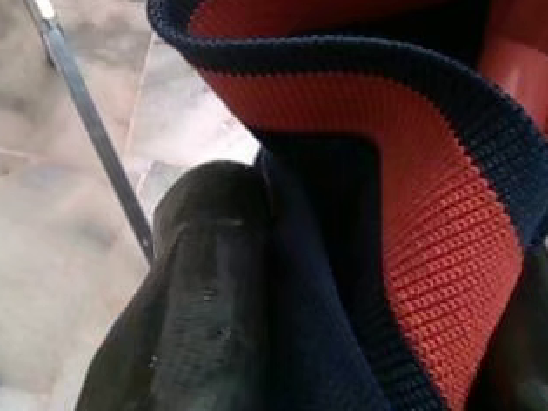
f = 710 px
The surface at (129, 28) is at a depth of 111.3 centimetres.
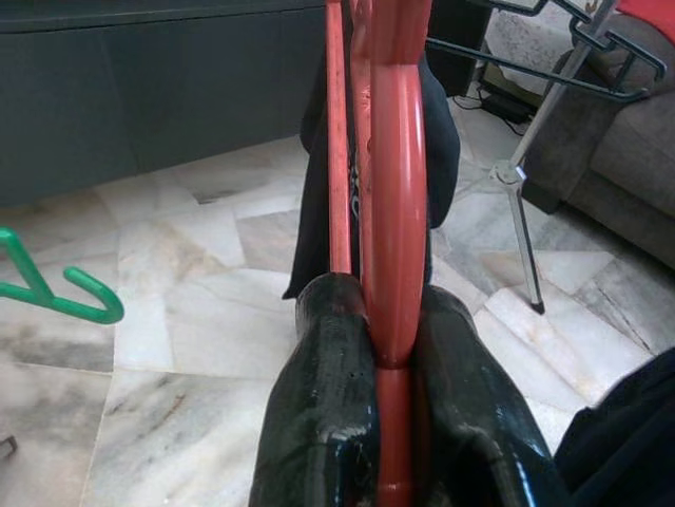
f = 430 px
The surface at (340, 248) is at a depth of 11.1 centimetres.
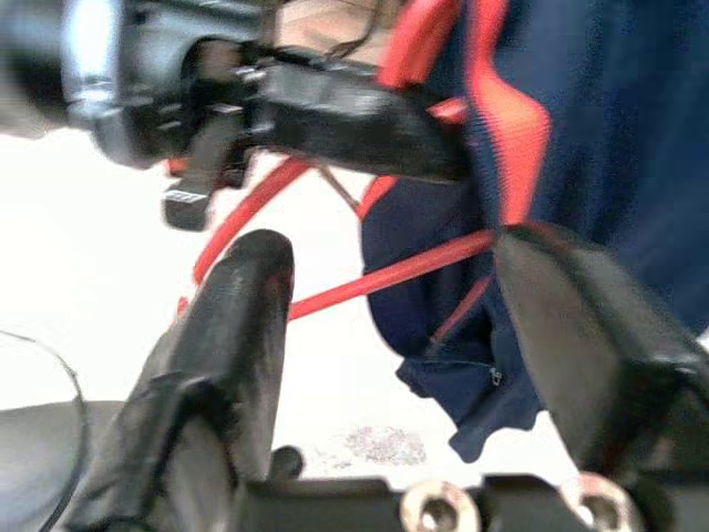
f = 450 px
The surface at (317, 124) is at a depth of 12.6 centimetres.
